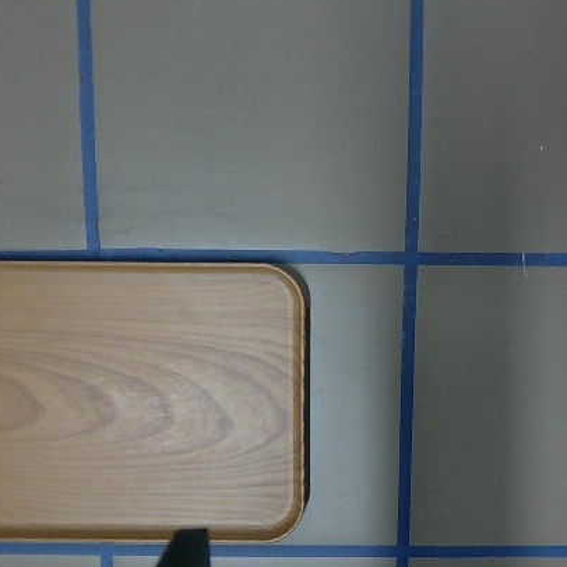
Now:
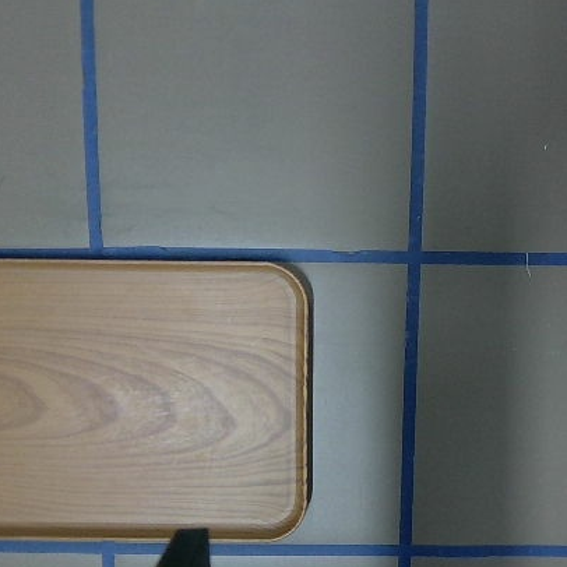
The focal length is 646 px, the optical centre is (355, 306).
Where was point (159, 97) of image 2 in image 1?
[156, 99]
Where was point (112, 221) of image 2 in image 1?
[109, 223]
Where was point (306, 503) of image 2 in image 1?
[304, 504]
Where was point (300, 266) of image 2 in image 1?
[297, 267]
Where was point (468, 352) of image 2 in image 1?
[465, 353]
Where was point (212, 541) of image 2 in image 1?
[212, 542]
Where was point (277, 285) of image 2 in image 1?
[274, 286]
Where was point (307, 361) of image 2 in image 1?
[305, 362]
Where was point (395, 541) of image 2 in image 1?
[393, 541]
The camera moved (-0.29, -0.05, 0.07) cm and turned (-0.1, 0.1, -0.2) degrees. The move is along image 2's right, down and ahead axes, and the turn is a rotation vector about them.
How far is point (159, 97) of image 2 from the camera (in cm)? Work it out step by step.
In image 1: (156, 99)
Lens distortion: small
Without the rotation = (156, 99) rotated by (0.1, -0.1, 0.2) degrees = (155, 97)
Parallax in x = 155 − 159 = -4 px, too small to triangulate
Estimated depth ≈ 47.9 cm
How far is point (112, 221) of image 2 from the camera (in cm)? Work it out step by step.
In image 1: (109, 223)
Lens distortion: small
Without the rotation = (109, 223) rotated by (0.1, -0.1, 0.2) degrees = (108, 221)
Parallax in x = 108 − 112 = -4 px, too small to triangulate
Estimated depth ≈ 49.1 cm
